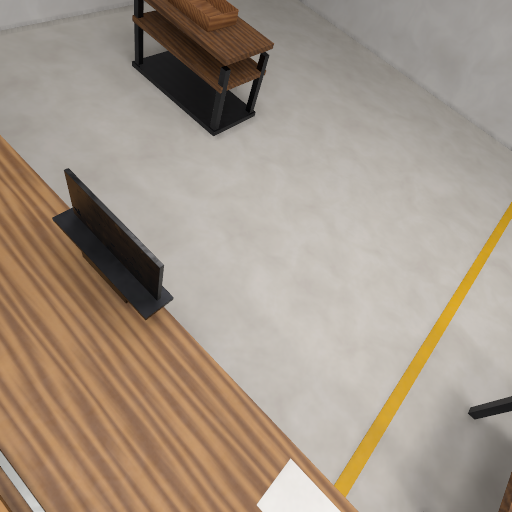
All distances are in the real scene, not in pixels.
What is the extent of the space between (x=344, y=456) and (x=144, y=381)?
1.50m

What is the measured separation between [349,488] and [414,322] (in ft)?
4.42

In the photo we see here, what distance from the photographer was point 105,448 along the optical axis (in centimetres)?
129.0

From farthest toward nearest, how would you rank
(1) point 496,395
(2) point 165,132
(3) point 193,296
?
(2) point 165,132 → (1) point 496,395 → (3) point 193,296

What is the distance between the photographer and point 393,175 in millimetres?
3920

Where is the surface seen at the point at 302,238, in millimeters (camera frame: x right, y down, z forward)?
(392, -148, 3143)

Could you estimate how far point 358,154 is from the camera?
3.96m

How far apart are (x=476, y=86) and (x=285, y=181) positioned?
3154mm

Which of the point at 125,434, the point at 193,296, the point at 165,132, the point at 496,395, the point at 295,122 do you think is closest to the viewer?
the point at 125,434

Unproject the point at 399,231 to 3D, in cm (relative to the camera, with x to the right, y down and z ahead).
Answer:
(134.4, -22.9, 348.9)

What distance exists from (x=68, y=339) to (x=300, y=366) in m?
1.56

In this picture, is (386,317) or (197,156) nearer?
(386,317)

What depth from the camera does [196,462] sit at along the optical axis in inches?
52.64

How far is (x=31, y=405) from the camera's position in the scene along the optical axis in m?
1.30

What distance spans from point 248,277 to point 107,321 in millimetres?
1400

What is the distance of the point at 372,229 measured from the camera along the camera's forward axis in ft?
11.20

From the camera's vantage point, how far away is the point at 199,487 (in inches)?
51.15

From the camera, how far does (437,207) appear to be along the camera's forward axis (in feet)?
12.54

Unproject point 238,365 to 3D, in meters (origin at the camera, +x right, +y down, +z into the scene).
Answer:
(-0.114, 0.714, 2.430)

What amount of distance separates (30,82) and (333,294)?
3216mm

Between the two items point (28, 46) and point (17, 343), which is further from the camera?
point (28, 46)

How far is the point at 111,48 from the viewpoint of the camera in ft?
12.65

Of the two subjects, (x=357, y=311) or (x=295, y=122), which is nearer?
(x=357, y=311)
